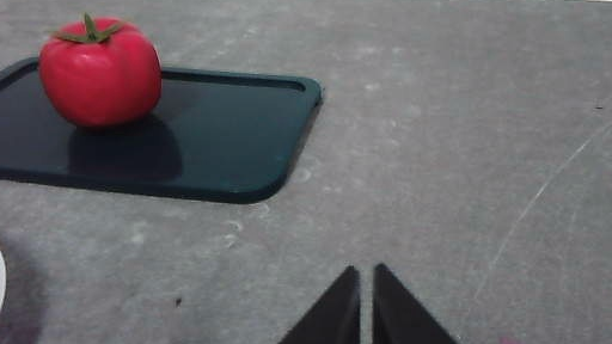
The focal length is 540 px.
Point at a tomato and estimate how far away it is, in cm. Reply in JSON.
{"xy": [99, 66], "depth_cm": 34.9}
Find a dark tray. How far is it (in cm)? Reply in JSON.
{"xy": [222, 136], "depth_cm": 38.2}
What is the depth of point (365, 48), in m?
0.53
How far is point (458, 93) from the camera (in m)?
0.45
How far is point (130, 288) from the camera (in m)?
0.27
